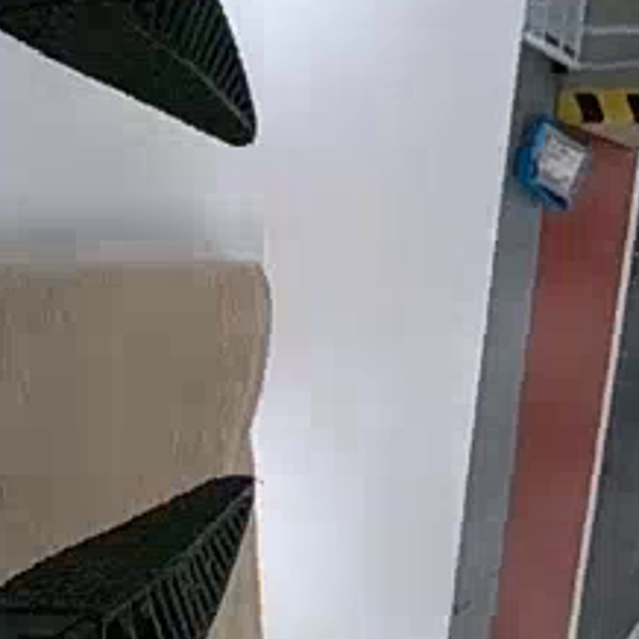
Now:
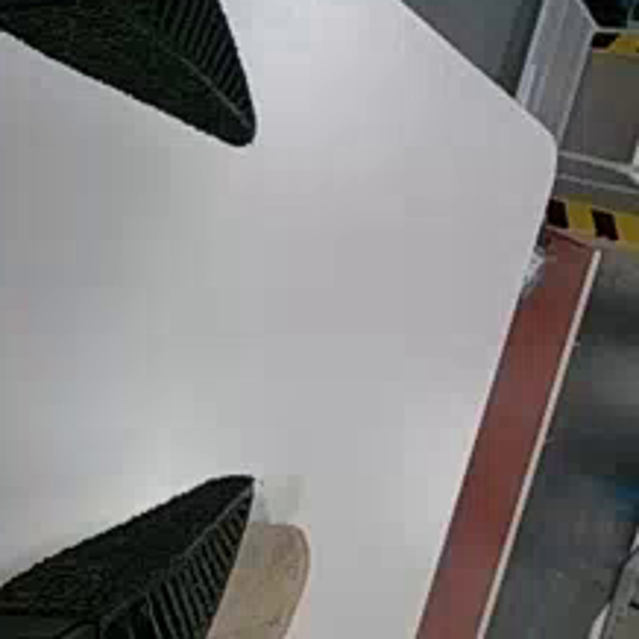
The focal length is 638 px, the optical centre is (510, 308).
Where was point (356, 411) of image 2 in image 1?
[324, 156]
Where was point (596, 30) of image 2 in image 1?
out of view
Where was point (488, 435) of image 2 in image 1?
[558, 356]
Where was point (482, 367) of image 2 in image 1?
[486, 143]
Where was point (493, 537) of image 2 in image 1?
[581, 459]
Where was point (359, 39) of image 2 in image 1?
out of view
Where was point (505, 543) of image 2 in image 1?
[594, 464]
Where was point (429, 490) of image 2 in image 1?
[448, 287]
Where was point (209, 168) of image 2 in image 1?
out of view
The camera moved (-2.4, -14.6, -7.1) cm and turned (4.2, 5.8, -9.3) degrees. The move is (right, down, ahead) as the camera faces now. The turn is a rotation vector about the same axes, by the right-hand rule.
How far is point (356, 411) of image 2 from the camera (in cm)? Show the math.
In image 1: (324, 156)
Lens distortion: small
Corrected for the turn = (324, 156) rotated by (-4.2, -5.8, 9.3) degrees = (280, 167)
Parallax in y = 167 − 411 = -244 px
Pixels from centre = 167 − 308 = -141 px
Depth = (focal length × move down − pixels from centre × move ahead) ÷ parallax = (638 × (-14.6) − (-141) × (-7.1)) ÷ (-244) = (-9314.8 − 1001.1) ÷ (-244) = -10315.9 ÷ (-244) = 42.3 cm
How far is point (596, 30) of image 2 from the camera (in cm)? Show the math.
In image 1: out of view, so can't triangulate
Depth by eye ≈ 219.0 cm
